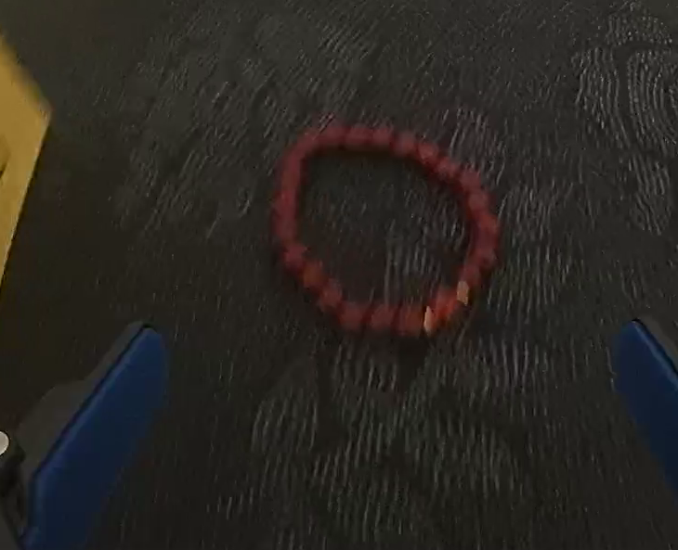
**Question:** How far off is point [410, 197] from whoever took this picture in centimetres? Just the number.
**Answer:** 16.3

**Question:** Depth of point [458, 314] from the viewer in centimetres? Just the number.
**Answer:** 14.9

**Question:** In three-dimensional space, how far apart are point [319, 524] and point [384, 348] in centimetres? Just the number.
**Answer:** 4.9

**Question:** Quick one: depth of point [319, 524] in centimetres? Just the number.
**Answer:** 13.3

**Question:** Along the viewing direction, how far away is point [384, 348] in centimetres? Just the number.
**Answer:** 14.8

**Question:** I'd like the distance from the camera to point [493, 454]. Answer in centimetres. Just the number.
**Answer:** 13.5

